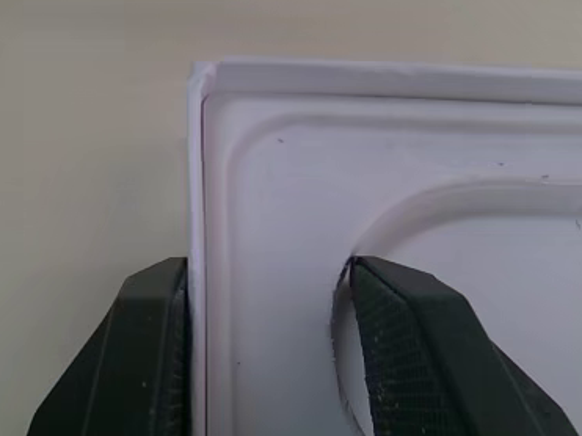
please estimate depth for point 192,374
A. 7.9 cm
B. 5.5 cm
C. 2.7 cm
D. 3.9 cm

A

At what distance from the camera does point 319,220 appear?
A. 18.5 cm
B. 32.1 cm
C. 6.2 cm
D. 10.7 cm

D

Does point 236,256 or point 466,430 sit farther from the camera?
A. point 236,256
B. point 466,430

A

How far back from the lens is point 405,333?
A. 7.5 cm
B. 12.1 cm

A

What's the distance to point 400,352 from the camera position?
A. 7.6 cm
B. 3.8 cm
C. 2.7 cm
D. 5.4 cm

A

